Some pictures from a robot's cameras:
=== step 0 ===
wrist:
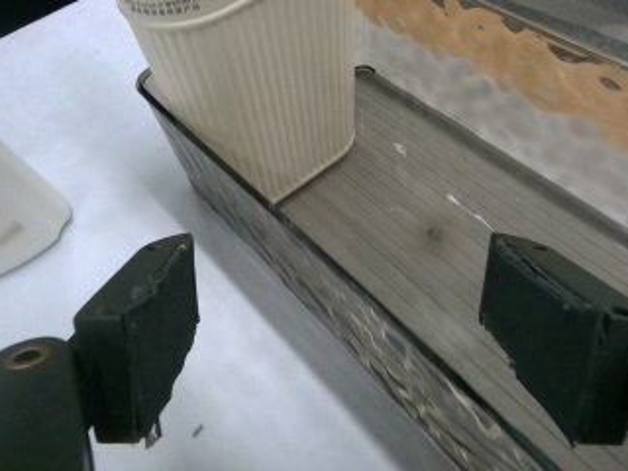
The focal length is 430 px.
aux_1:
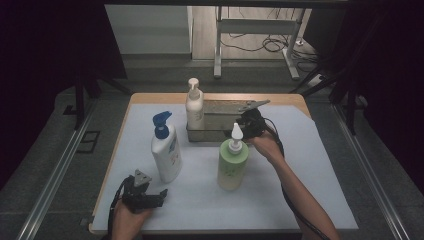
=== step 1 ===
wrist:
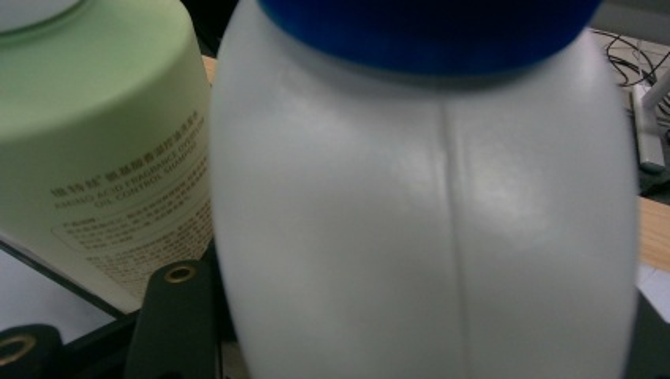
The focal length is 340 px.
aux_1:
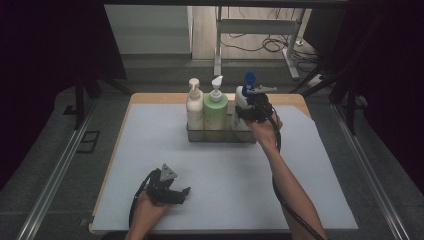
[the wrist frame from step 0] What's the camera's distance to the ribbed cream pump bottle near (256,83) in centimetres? 17.5 cm
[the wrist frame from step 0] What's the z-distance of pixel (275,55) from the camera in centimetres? 17.2 cm
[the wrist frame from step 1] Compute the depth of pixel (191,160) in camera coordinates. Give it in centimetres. 10.6 cm
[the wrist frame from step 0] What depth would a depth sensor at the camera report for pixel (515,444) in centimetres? 10.5 cm
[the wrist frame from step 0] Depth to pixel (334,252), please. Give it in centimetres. 22.6 cm
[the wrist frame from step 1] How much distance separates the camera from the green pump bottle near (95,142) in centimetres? 8.0 cm
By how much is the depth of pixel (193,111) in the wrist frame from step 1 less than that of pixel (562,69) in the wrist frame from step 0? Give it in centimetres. 10.0 cm
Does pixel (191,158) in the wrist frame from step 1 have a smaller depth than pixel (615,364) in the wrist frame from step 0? no
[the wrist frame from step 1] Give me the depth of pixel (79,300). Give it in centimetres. 23.0 cm
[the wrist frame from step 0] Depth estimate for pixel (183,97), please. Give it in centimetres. 17.1 cm
